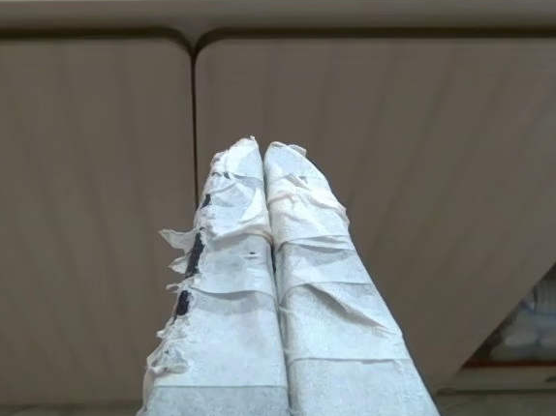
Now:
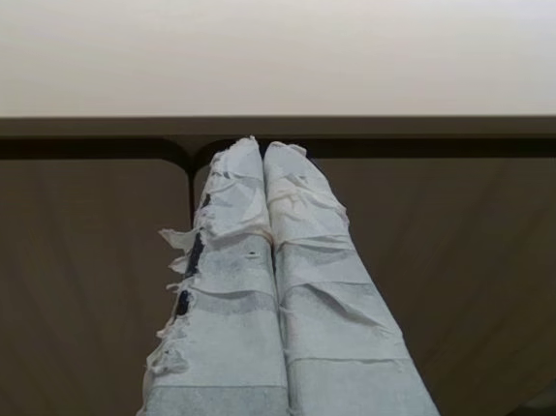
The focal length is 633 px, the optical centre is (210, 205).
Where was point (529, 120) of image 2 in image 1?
[475, 0]
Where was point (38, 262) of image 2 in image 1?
[57, 154]
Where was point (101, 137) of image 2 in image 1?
[117, 18]
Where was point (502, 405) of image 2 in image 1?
[479, 329]
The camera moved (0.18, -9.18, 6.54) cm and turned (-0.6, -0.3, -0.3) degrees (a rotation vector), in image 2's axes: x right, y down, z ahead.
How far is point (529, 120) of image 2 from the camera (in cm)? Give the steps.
In image 1: (475, 0)
Lens distortion: small
With the camera's turn undone = (475, 0) rotated by (0.6, 0.3, 0.3) degrees = (481, -6)
Parallax in y = -6 - 120 = -126 px
Pixels from centre = -6 - 205 = -211 px
Depth = (focal length * move down - pixels from centre * move ahead) / parallax = (633 * (-9.18) - (-211) * 6.54) / (-126) = (-5810.94 - (-1379.94)) / (-126) = -4431 / (-126) = 35.2 cm
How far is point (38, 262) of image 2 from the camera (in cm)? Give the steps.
In image 1: (57, 154)
Lens distortion: small
With the camera's turn undone = (57, 154) rotated by (0.6, 0.3, 0.3) degrees = (61, 147)
Parallax in y = 147 - 262 = -115 px
Pixels from centre = 147 - 205 = -58 px
Depth = (focal length * move down - pixels from centre * move ahead) / parallax = (633 * (-9.18) - (-58) * 6.54) / (-115) = (-5810.94 - (-379.32)) / (-115) = -5431.62 / (-115) = 47.2 cm
